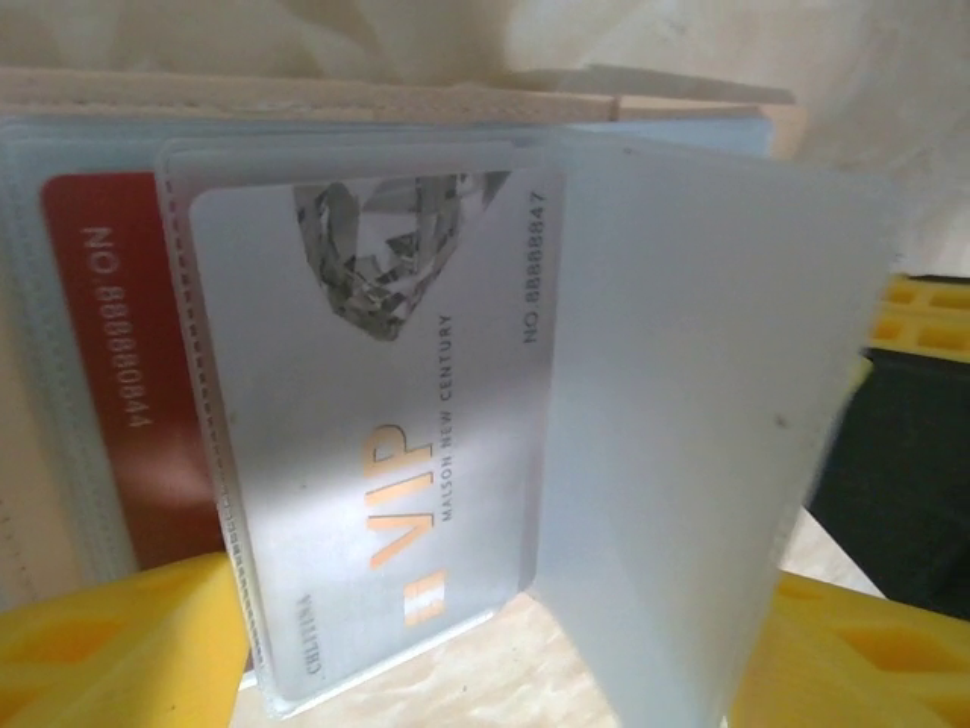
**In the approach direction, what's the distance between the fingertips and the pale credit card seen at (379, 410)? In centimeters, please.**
1.5 cm

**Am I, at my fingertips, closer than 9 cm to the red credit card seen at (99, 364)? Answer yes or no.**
yes

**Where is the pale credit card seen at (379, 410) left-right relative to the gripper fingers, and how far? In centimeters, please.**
1.6 cm to the left

